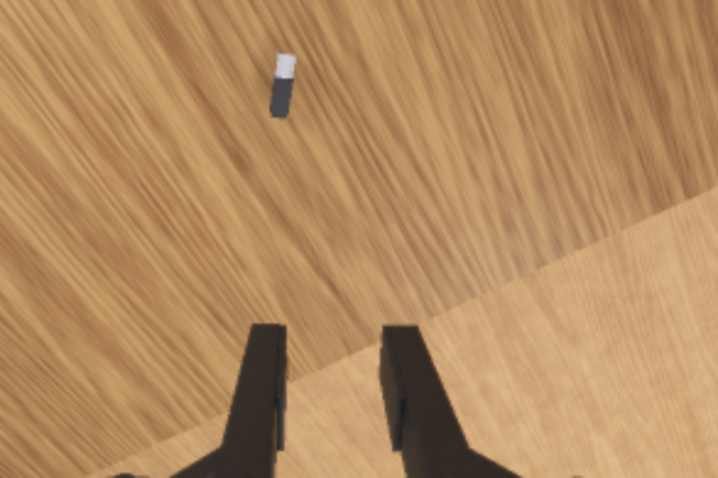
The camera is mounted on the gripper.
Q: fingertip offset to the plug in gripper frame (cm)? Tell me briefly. 2.0 cm to the left, 0.3 cm up and 29.1 cm forward, gripper frame.
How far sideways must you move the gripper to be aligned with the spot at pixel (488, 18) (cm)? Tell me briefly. It comes to 11.8 cm to the right.
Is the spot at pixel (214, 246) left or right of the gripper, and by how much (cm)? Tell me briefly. Looks like 7.7 cm to the left.
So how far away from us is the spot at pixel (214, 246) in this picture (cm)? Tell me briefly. Depth: 44.9 cm.
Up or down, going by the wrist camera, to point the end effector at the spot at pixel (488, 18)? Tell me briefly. Camera frame says up.
